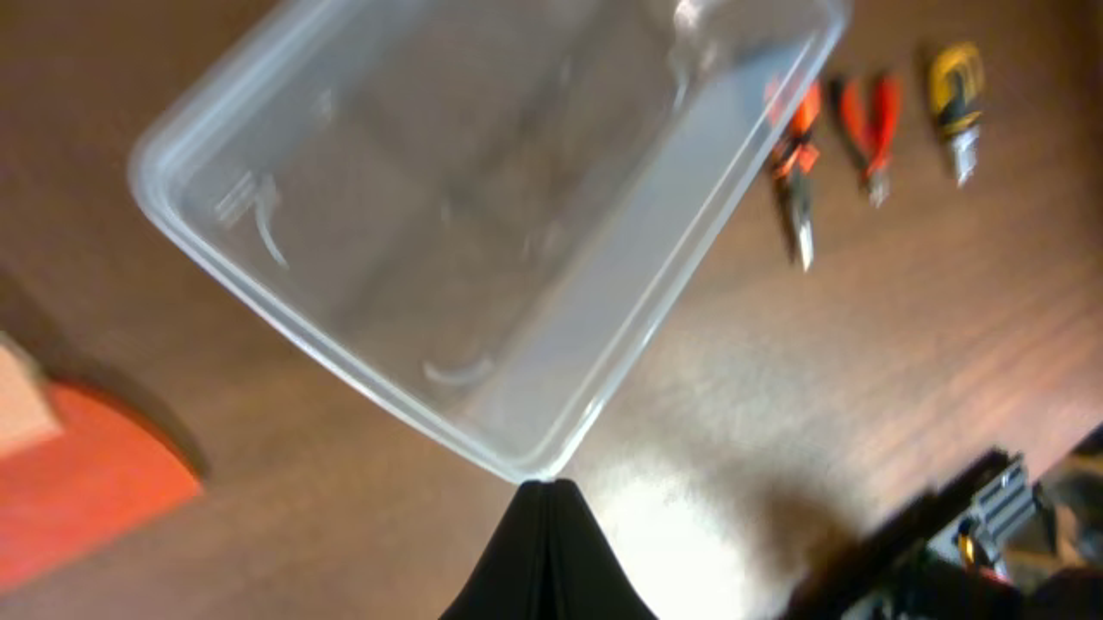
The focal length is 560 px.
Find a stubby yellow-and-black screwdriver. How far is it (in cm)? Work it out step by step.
Pixel: (955, 88)
Opposite edges: (956, 45), (956, 174)
Apparent span = 174 - 45 = 129 px
Physical span ≈ 11.4 cm
Distance = focal length * physical span / apparent span = 560 * 11.4 / 129 = 49.5 cm
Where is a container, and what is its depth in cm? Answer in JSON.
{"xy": [450, 173], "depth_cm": 31.5}
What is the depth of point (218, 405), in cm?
26.4
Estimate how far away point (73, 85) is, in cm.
24.1
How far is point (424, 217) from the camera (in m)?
0.31
